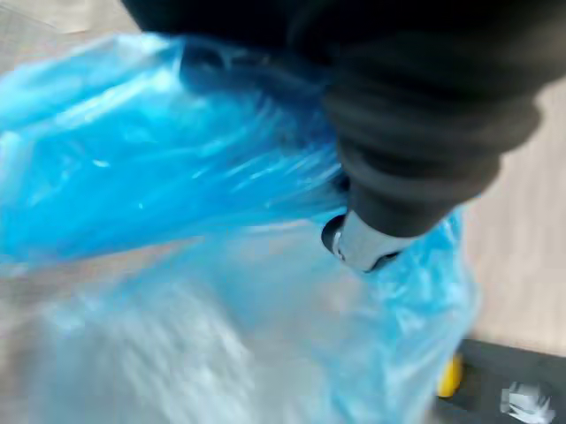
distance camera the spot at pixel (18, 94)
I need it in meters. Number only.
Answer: 0.143
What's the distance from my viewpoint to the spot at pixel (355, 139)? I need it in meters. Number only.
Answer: 0.084
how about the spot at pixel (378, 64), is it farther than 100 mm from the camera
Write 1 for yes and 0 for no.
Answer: 0
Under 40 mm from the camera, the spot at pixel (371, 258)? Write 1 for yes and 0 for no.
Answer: 0
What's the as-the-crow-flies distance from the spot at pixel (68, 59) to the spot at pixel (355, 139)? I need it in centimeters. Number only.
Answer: 15.2
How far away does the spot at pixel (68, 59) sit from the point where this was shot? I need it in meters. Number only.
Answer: 0.135
